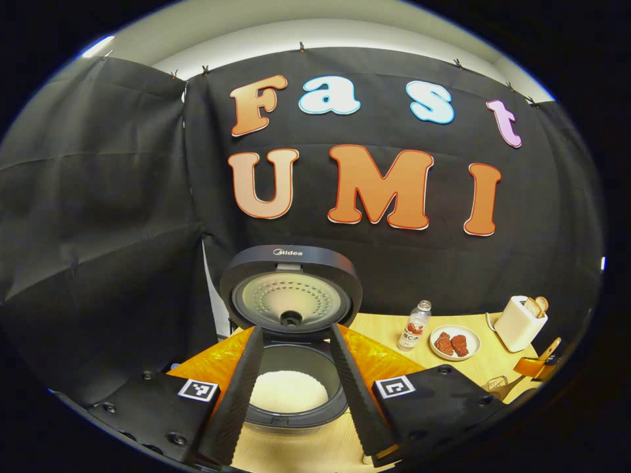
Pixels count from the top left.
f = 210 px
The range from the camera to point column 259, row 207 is 0.878 meters.
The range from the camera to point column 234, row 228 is 1.029 meters.
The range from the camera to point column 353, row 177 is 0.711 meters.
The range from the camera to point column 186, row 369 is 0.074 meters.
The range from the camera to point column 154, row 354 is 0.631 meters.
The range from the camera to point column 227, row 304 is 0.352 meters.
